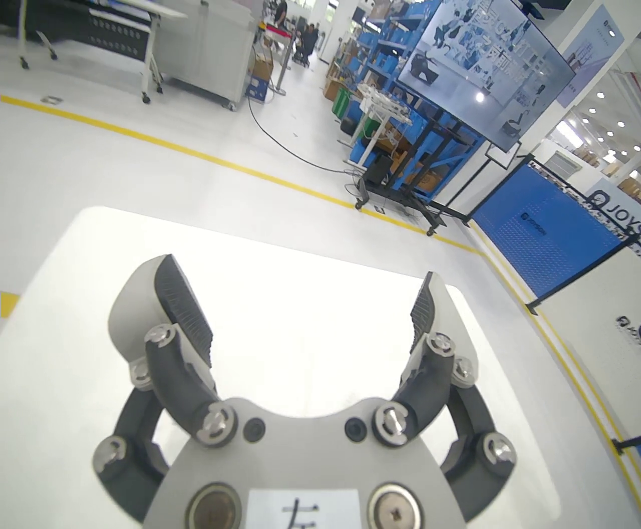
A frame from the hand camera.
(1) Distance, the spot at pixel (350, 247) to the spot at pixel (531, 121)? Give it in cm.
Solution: 201.1cm.
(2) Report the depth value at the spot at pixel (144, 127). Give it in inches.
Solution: 73.4in.
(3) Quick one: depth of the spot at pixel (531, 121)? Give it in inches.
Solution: 78.6in.
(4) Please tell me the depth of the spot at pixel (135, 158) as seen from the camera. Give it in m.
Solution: 1.600m.
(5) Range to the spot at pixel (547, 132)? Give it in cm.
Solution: 245.3cm.
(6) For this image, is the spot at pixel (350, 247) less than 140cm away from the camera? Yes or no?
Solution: No.
